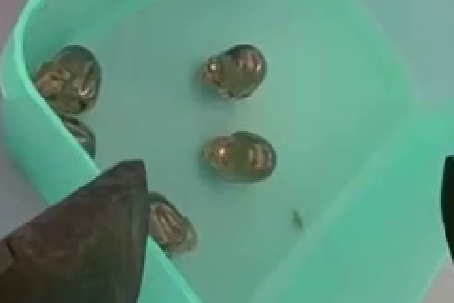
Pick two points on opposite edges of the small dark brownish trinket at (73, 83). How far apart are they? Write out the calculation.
Real size: about 1.8 cm
Edge pixels: (54, 58), (91, 105)
Apparent size = sqrt((91 - 54)^2 + (105 - 58)^2) = 60 px
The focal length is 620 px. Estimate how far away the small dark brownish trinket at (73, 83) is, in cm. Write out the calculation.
Distance = focal length * real size / apparent size = 620 * 1.8 / 60 = 18.6 cm
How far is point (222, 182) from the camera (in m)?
0.224
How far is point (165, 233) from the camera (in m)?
0.195
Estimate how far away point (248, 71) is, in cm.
22.0
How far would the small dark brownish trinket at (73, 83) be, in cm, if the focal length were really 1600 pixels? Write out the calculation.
Distance = focal length * real size / apparent size = 1600 * 1.8 / 60 = 48.0 cm
